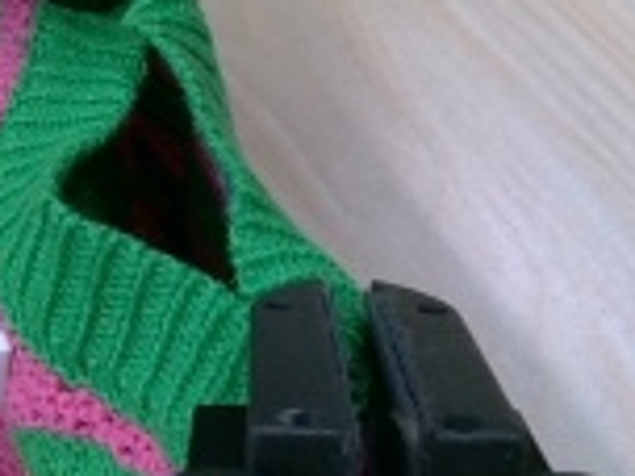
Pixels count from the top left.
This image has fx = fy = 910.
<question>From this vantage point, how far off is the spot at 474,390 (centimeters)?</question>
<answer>about 7.8cm</answer>
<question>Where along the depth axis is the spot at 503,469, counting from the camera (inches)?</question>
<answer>about 2.8in</answer>
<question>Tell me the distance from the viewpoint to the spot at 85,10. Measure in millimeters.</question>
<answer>about 156mm</answer>
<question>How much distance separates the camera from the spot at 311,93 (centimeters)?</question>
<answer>about 26.0cm</answer>
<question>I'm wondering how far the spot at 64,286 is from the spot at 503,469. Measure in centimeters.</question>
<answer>about 6.2cm</answer>
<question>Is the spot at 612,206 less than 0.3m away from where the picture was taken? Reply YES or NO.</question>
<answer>YES</answer>
